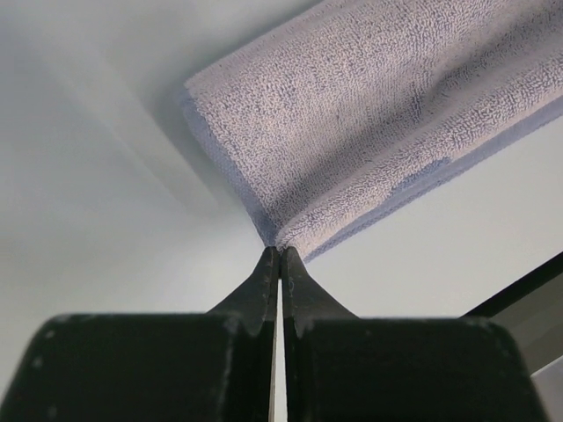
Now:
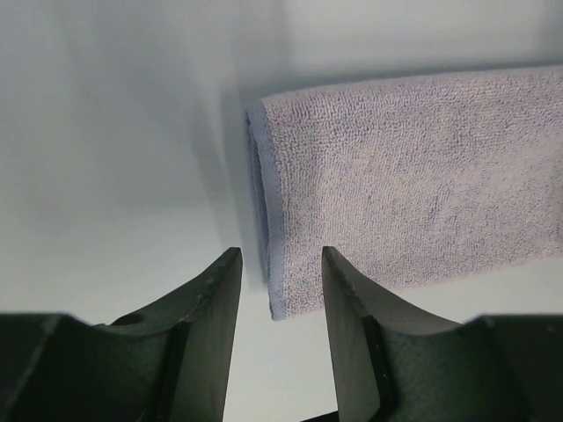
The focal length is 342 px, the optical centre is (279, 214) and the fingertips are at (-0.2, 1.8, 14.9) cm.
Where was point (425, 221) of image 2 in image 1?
[409, 114]
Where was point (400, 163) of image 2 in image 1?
[352, 62]
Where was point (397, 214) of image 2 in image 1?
[374, 120]
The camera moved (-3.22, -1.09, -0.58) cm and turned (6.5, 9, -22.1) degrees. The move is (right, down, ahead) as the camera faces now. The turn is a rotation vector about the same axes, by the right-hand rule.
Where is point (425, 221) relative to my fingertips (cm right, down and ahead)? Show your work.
Same point in image 1: (409, 114)
Lens distortion: small
Without the rotation = (409, 114) rotated by (-6.5, -9, 22.1) degrees = (369, 200)
Parallax in x = 369 − 425 = -56 px
Pixels from centre = 369 − 279 = 90 px
Depth = (focal length × move right − pixels from centre × move ahead) ÷ parallax = (342 × (-3.22) − 90 × (-0.58)) ÷ (-56) = (-1101.24 − (-52.2)) ÷ (-56) = -1049.04 ÷ (-56) = 18.7 cm
Right of the camera = (x − centre x) × depth ÷ focal length = (425 − 279) × 18.7 ÷ 342 = 8.0 cm
Down from the camera = (y − centre y) × depth ÷ focal length = (221 − 214) × 18.7 ÷ 342 = 0.4 cm
From the fingertips = (right, down, depth) − fingertips = (8.0, 0.4, 18.7) − (-0.2, 1.8, 14.9) = (8.2, -1.4, 3.8) cm
Between the fingers? no
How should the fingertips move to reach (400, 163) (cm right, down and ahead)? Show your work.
Same point in image 1: (352, 62)
Lens distortion: small
Without the rotation = (352, 62) rotated by (-6.5, -9, 22.1) degrees = (338, 135)
Parallax in x = 338 − 400 = -62 px
Pixels from centre = 338 − 279 = 59 px
Depth = (focal length × move right − pixels from centre × move ahead) ÷ parallax = (342 × (-3.22) − 59 × (-0.58)) ÷ (-62) = (-1101.24 − (-34.22)) ÷ (-62) = -1067.02 ÷ (-62) = 17.2 cm
Right of the camera = (x − centre x) × depth ÷ focal length = (400 − 279) × 17.2 ÷ 342 = 6.1 cm
Down from the camera = (y − centre y) × depth ÷ focal length = (163 − 214) × 17.2 ÷ 342 = -2.6 cm
From the fingertips = (right, down, depth) − fingertips = (6.1, -2.6, 17.2) − (-0.2, 1.8, 14.9) = (6.3, -4.4, 2.3) cm
Between the fingers? no
